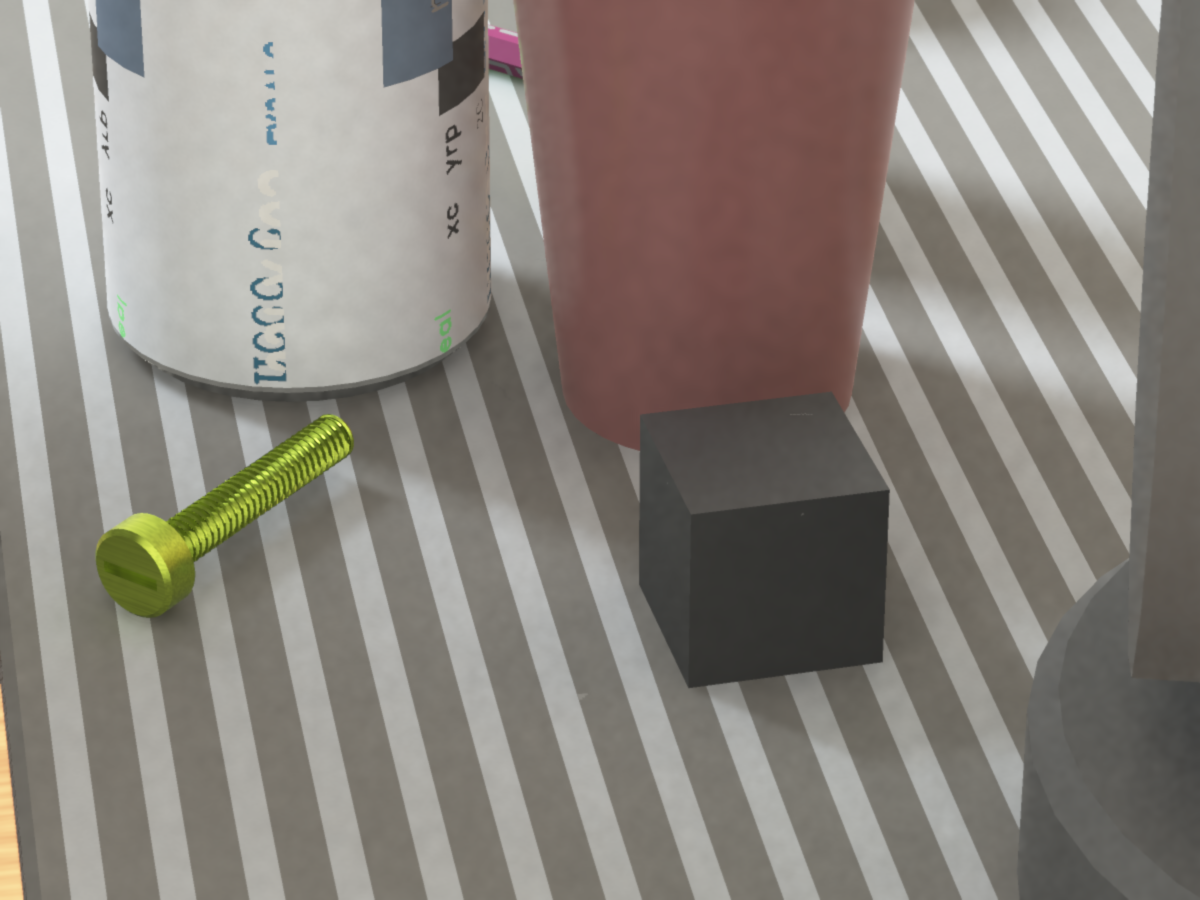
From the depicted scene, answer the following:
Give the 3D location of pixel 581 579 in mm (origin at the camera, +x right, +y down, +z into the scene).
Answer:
(-3, 20, 672)

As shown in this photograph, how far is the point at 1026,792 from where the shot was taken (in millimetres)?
583

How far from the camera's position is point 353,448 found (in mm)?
707

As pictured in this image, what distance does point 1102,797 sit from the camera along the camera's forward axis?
0.559m

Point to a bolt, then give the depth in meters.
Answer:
[170,549], 0.655 meters

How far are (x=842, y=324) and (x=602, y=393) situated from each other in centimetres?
4.1

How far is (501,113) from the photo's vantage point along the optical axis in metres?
0.817

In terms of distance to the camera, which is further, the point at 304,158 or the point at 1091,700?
the point at 304,158

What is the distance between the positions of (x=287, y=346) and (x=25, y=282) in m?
0.069

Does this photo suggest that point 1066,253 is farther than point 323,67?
Yes

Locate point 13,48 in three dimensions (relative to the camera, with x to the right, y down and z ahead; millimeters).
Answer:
(-115, -79, 842)

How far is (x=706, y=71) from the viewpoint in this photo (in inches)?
25.98

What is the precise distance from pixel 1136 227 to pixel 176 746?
9.08 inches

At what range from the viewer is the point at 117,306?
0.728m

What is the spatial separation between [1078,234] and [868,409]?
76 mm

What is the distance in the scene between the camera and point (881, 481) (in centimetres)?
63.8

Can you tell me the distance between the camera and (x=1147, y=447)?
0.530m

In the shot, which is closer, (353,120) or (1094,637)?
(1094,637)
